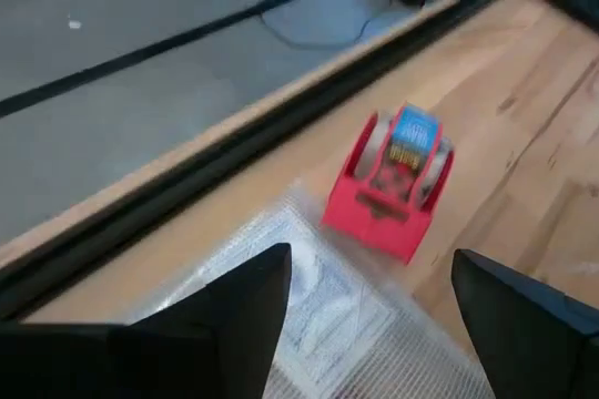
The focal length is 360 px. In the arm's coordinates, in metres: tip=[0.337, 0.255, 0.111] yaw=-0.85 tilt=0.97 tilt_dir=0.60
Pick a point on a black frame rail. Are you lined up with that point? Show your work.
Black frame rail: pixel (203, 166)
Going straight down, the gripper lands at: (326, 346)
Error right in the image ≈ -0.083 m
Error up in the image ≈ 0.105 m
Image right, in the arm's axes = (cos(yaw), sin(yaw)) = (cos(-0.85), sin(-0.85)) = (0.660, -0.751)
Image up, in the arm's axes = (-sin(yaw), cos(yaw)) = (0.751, 0.660)
Move = error right · image right + error up · image up = -0.083 · (0.660, -0.751) + 0.105 · (0.751, 0.660) = (0.024, 0.132) m
New position = tip + move = (0.337, 0.255) + (0.024, 0.132) = (0.361, 0.387) m
Length of the move = √(0.024² + 0.132²) = 0.134 m
Lined up (within 0.02 m)? 0.134 ≥ 0.02, so no
